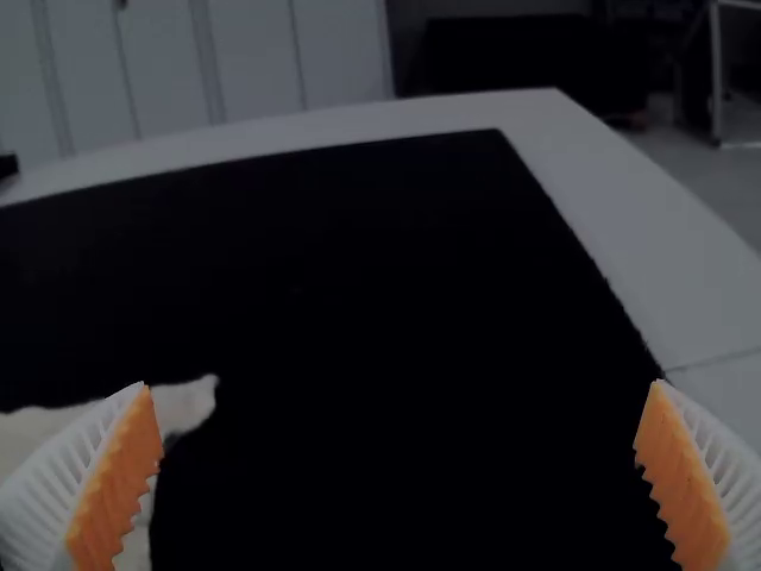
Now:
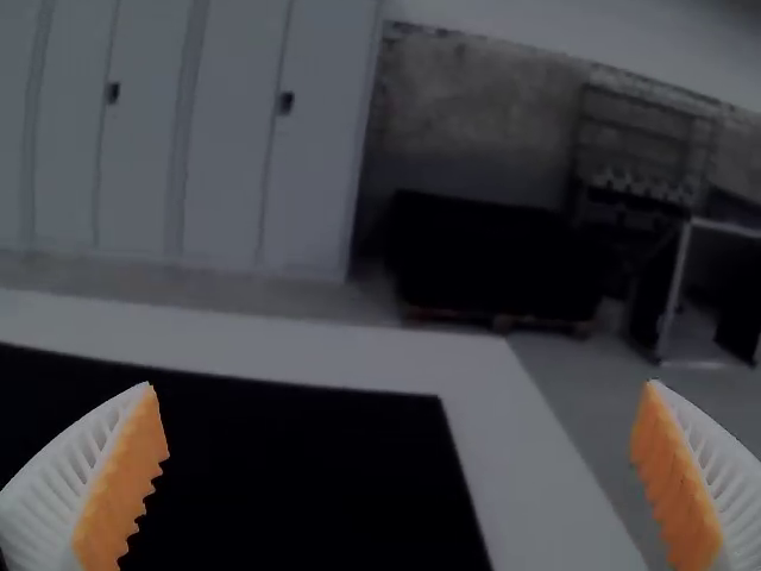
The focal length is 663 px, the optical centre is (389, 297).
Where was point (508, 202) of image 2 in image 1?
[538, 12]
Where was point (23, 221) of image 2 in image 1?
[59, 139]
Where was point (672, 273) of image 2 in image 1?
[711, 54]
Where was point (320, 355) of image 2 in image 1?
[370, 118]
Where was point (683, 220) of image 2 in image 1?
[709, 3]
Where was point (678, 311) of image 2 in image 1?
[726, 97]
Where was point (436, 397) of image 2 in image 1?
[497, 130]
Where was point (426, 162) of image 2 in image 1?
out of view
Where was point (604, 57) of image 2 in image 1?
out of view
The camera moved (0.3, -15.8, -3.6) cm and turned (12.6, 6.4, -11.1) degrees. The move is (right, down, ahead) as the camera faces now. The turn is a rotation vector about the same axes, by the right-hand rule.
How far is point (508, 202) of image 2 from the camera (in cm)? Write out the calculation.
Same point in image 1: (538, 12)
Lens distortion: too large to triangulate
Estimated depth ≈ 395.8 cm
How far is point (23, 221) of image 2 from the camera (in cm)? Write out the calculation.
Same point in image 1: (59, 139)
Lens distortion: too large to triangulate
Estimated depth ≈ 325.5 cm
